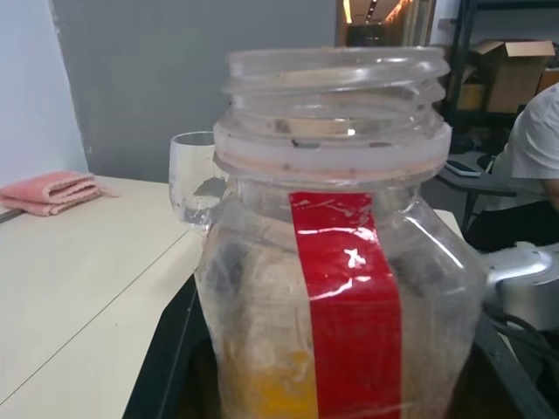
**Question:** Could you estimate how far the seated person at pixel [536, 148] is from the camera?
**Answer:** 912 mm, roughly.

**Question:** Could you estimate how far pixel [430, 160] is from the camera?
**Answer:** 62 mm, roughly.

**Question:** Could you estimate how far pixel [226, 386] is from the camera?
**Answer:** 63 mm, roughly.

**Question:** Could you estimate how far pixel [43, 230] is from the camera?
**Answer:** 497 mm, roughly.

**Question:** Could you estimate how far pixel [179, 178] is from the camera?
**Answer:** 283 mm, roughly.

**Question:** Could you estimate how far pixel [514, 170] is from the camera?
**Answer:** 922 mm, roughly.

